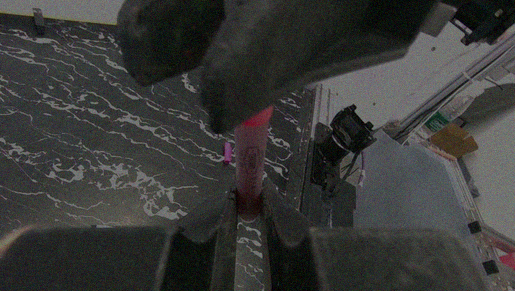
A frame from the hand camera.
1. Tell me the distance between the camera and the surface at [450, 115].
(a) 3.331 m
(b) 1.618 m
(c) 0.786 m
c
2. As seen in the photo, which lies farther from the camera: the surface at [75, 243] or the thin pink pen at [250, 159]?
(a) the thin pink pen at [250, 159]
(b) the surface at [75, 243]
a
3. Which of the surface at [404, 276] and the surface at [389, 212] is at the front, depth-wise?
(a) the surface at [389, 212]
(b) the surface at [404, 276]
b
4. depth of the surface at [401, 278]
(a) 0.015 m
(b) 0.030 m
b
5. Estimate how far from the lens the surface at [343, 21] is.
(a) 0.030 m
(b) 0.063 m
b
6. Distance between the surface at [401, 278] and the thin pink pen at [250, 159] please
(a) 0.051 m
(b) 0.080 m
b
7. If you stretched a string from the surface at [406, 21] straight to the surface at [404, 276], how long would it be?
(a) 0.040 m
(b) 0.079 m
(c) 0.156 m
b
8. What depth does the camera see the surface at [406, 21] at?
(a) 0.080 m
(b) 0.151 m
a
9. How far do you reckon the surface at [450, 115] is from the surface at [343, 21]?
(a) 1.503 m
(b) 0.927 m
b
